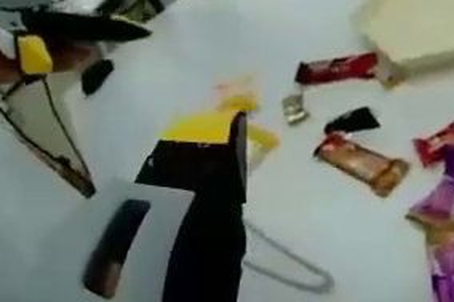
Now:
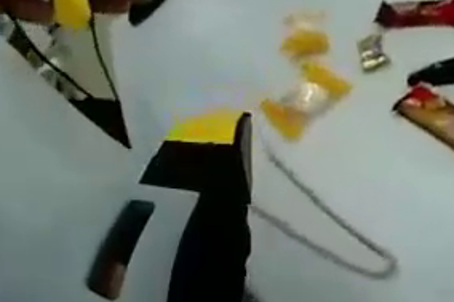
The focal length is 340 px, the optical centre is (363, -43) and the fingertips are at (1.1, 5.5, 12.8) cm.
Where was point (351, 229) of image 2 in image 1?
[289, 252]
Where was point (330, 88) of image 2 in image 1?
[261, 142]
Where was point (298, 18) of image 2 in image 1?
[229, 83]
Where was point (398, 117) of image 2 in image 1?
[319, 161]
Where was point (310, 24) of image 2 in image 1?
[240, 88]
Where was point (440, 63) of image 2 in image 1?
[351, 112]
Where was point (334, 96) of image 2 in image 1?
[266, 149]
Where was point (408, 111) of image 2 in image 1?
[327, 155]
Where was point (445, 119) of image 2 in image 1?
[357, 159]
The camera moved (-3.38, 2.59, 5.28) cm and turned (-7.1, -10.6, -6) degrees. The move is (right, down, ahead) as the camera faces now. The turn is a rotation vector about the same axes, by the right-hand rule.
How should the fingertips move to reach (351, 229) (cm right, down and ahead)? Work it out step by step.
Same point in image 1: (289, 252)
Lens distortion: too large to triangulate
Depth ≈ 16.9 cm
Right of the camera ≈ -0.8 cm
Down from the camera ≈ 17.8 cm
From the fingertips = (right, down, depth) − fingertips = (-0.8, 17.8, 16.9) − (1.1, 5.5, 12.8) = (-1.9, 12.3, 4.1) cm
Would the fingertips close on that exact spot? no
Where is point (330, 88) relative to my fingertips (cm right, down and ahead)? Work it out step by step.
Same point in image 1: (261, 142)
Lens distortion: too large to triangulate
Depth ≈ 28.4 cm
Right of the camera ≈ -3.0 cm
Down from the camera ≈ 11.6 cm
From the fingertips = (right, down, depth) − fingertips = (-3.0, 11.6, 28.4) − (1.1, 5.5, 12.8) = (-4.1, 6.1, 15.6) cm
Would the fingertips close on that exact spot? no
